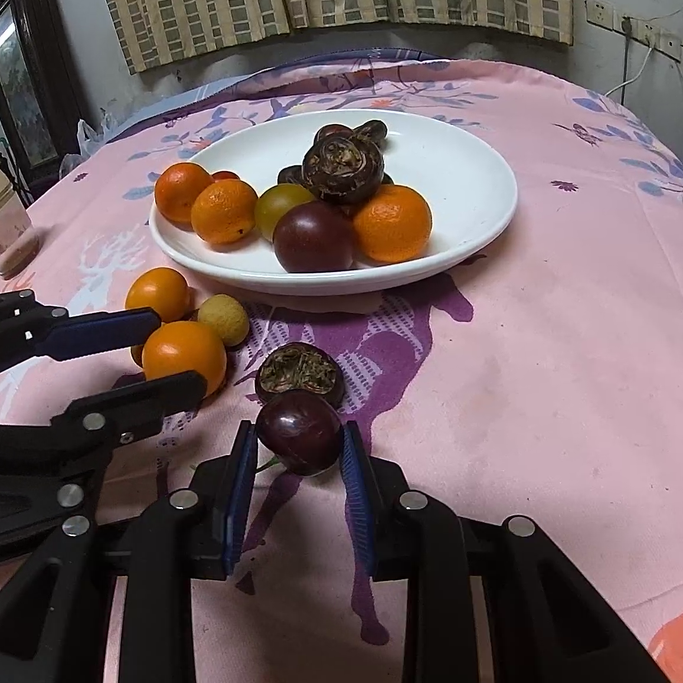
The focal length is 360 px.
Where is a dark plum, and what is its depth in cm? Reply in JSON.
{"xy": [299, 431], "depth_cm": 10.9}
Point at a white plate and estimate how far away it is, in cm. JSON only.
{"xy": [475, 186], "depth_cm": 22.1}
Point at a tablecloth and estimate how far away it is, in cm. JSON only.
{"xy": [564, 352], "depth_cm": 14.0}
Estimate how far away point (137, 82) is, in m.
1.09
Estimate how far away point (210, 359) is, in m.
0.15
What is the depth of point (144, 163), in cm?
40.2
